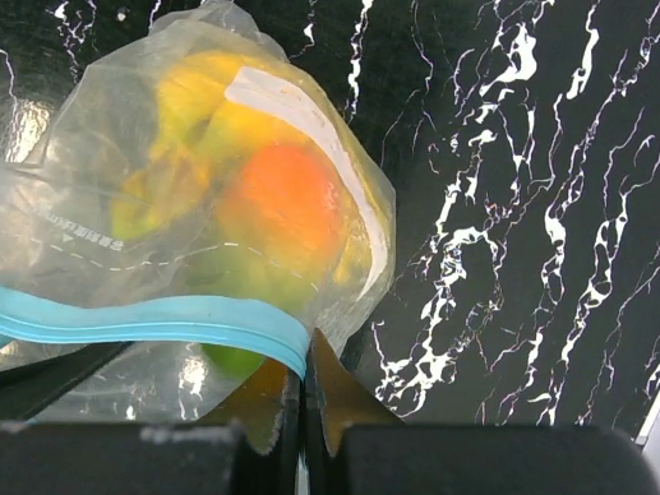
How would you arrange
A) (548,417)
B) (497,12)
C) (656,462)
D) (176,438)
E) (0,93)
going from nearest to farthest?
(176,438) → (0,93) → (497,12) → (548,417) → (656,462)

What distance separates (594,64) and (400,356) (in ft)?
0.907

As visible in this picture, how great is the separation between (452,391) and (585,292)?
5.74 inches

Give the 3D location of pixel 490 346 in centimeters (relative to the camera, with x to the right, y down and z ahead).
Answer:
(14.1, 8.7, 44.0)

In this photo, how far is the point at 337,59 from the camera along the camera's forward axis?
358mm

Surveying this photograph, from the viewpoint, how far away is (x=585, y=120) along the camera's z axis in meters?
0.410

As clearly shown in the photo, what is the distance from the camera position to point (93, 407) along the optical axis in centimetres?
37.3

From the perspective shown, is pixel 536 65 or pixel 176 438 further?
pixel 536 65

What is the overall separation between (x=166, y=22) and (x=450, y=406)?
1.243 feet

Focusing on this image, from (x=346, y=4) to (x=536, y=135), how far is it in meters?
0.179

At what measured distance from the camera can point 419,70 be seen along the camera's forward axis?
0.373m

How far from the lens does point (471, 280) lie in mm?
420

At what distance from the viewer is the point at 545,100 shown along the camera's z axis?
39.9 cm

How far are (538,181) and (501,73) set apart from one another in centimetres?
9.1

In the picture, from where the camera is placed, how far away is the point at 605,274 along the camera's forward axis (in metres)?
0.448

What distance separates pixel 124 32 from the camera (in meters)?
0.325

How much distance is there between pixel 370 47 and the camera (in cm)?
36.2

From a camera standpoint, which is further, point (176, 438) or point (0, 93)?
point (0, 93)

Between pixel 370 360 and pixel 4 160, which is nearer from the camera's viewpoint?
pixel 4 160

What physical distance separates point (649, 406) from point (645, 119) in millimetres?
278

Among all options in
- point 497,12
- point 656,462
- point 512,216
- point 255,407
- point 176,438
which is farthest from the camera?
point 656,462

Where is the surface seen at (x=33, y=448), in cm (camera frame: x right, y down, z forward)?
(-2.0, 1.4, 3.2)

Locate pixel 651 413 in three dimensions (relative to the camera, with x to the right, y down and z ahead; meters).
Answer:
(0.320, 0.166, 0.499)
